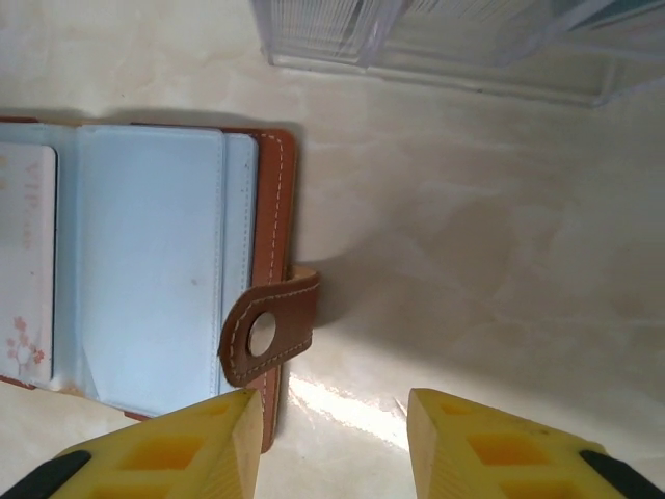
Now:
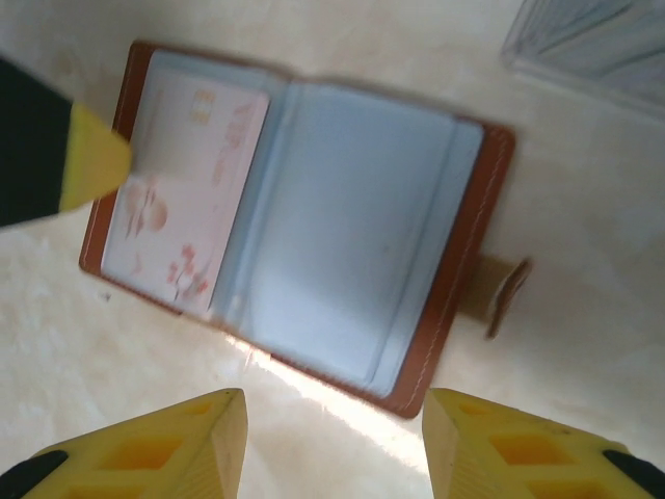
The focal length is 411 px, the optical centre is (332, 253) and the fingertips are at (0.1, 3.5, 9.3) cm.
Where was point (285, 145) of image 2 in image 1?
[81, 194]
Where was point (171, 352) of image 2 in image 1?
[43, 427]
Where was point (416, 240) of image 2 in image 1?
[219, 265]
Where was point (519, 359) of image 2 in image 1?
[358, 363]
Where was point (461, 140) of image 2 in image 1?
[236, 153]
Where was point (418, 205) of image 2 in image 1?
[212, 229]
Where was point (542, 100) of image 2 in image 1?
[314, 90]
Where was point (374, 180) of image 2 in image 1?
[166, 212]
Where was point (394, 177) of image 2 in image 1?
[183, 205]
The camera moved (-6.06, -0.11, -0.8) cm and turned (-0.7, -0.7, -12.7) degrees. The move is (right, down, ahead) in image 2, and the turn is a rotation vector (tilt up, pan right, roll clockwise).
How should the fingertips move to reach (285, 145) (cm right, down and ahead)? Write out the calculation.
Same point in image 1: (81, 194)
Lens distortion: small
Without the rotation = (81, 194) rotated by (0.7, 0.7, 12.7) degrees = (107, 136)
Parallax in x = 107 - 285 = -178 px
Pixels from centre = 107 - 332 = -225 px
Depth = (focal length * move right - pixels from centre * move ahead) / parallax = (411 * (-6.06) - (-225) * (-0.8)) / (-178) = (-2490.66 - 180) / (-178) = -2670.66 / (-178) = 15.0 cm
Right of the camera = (x - centre x) * depth / focal length = (285 - 332) * 15.0 / 411 = -1.7 cm
Down from the camera = (y - centre y) * depth / focal length = (145 - 253) * 15.0 / 411 = -3.9 cm
Offset = (right, down, depth) - fingertips = (-1.7, -3.9, 15.0) - (0.1, 3.5, 9.3) = (-1.8, -7.4, 5.7) cm
If I closed now, would that point be between the fingertips? no
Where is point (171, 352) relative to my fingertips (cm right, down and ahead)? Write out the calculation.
Same point in image 1: (43, 427)
Lens distortion: small
Without the rotation = (43, 427) rotated by (0.7, 0.7, 12.7) degrees = (21, 353)
Parallax in x = 21 - 171 = -150 px
Pixels from centre = 21 - 332 = -311 px
Depth = (focal length * move right - pixels from centre * move ahead) / parallax = (411 * (-6.06) - (-311) * (-0.8)) / (-150) = (-2490.66 - 248.8) / (-150) = -2739.46 / (-150) = 18.3 cm
Right of the camera = (x - centre x) * depth / focal length = (171 - 332) * 18.3 / 411 = -7.2 cm
Down from the camera = (y - centre y) * depth / focal length = (352 - 253) * 18.3 / 411 = 4.4 cm
Offset = (right, down, depth) - fingertips = (-7.2, 4.4, 18.3) - (0.1, 3.5, 9.3) = (-7.3, 0.9, 9.0) cm
If I closed now, would that point be between the fingertips? no
